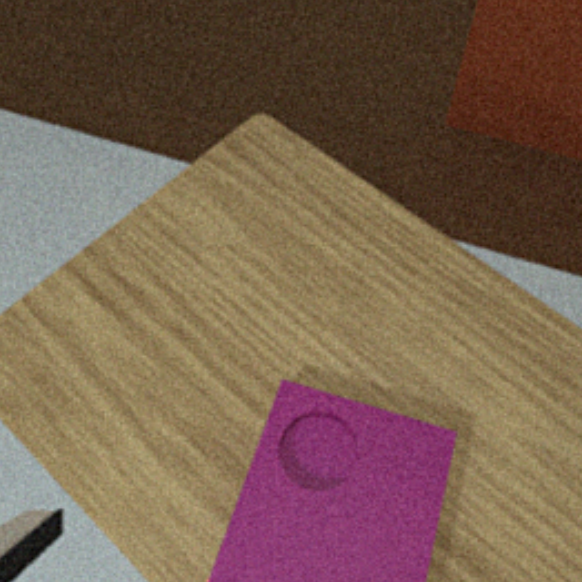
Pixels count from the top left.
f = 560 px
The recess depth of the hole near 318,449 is 1 centimeter.
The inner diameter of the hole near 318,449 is 5 centimeters.
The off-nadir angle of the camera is 29 deg.
